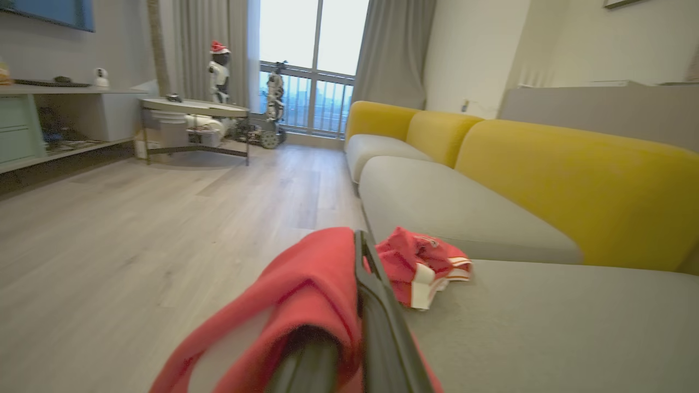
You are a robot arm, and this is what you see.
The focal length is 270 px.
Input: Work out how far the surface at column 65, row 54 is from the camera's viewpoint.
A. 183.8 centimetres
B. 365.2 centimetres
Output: A
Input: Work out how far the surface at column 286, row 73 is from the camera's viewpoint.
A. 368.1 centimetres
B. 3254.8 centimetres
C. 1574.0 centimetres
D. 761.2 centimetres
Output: A
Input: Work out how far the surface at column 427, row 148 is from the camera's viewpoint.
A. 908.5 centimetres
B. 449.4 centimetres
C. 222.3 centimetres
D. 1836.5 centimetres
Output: C
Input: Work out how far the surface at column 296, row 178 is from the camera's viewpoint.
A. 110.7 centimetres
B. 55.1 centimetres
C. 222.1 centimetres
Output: C
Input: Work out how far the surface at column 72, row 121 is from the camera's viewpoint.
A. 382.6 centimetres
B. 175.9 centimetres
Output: B
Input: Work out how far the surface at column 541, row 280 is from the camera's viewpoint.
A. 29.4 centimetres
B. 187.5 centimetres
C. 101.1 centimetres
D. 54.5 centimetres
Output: D
